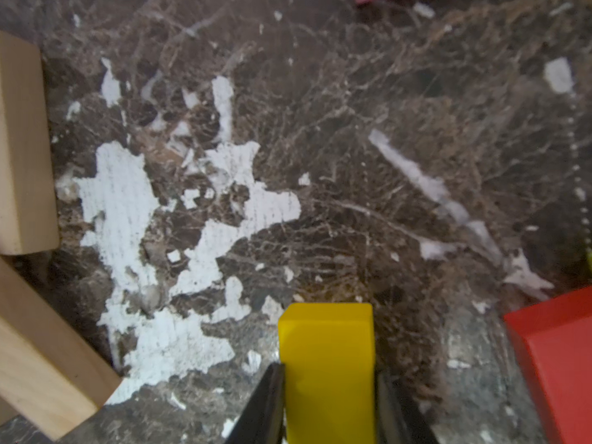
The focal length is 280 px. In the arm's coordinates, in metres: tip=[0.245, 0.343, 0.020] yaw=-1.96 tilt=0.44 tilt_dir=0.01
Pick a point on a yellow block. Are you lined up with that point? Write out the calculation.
Yellow block: pixel (328, 337)
Going straight down, the gripper lands at: (330, 380)
Offset right in the picture ≈ 0.002 m
Offset up in the picture ≈ 0.019 m
Picture right, in the arm's axes = (cos(yaw), sin(yaw)) = (cos(-1.96), sin(-1.96)) = (-0.379, -0.925)
Picture up, in the arm's axes = (-sin(yaw), cos(yaw)) = (0.925, -0.379)
Move = offset right · picture right + offset up · picture up = 0.002 · (-0.379, -0.925) + 0.019 · (0.925, -0.379) = (0.017, -0.009) m
New position = tip + move = (0.245, 0.343) + (0.017, -0.009) = (0.262, 0.334) m
Length of the move = √(0.017² + (-0.009)²) = 0.019 m
Lined up (within 0.02 m)? 0.019 < 0.02, so yes
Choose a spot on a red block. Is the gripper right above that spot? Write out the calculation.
Red block: pixel (583, 381)
Going straight down, the gripper lands at: (330, 380)
Offset right in the picture ≈ 0.073 m
Offset up in the picture ≈ 0.010 m
Picture right, in the arm's axes = (cos(yaw), sin(yaw)) = (cos(-1.96), sin(-1.96)) = (-0.379, -0.925)
Picture up, in the arm's axes = (-sin(yaw), cos(yaw)) = (0.925, -0.379)
Move = offset right · picture right + offset up · picture up = 0.073 · (-0.379, -0.925) + 0.010 · (0.925, -0.379) = (-0.018, -0.071) m
New position = tip + move = (0.245, 0.343) + (-0.018, -0.071) = (0.227, 0.272) m
Length of the move = √((-0.018)² + (-0.071)²) = 0.073 m
Lined up (within 0.02 m)? 0.073 ≥ 0.02, so no
